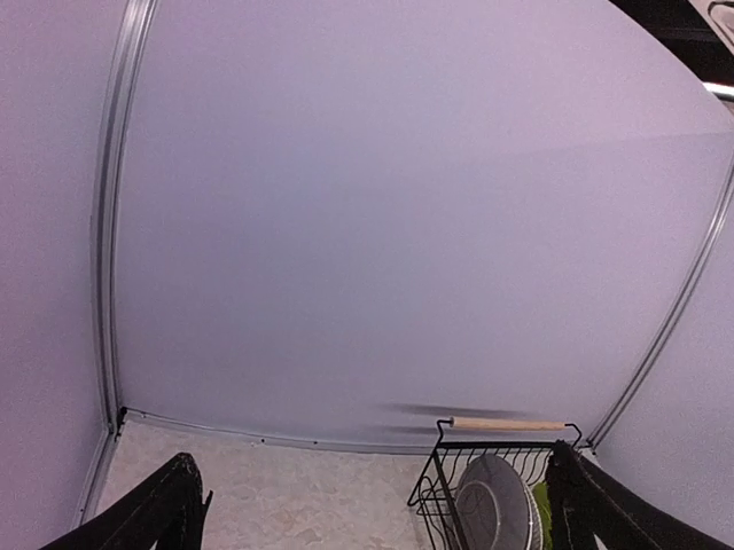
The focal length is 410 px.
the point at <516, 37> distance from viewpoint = 48 centimeters.
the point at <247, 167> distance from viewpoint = 50 centimeters.
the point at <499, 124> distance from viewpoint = 54 centimeters.
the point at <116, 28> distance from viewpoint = 34 centimeters.
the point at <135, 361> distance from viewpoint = 60 centimeters.
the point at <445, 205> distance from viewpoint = 58 centimeters.
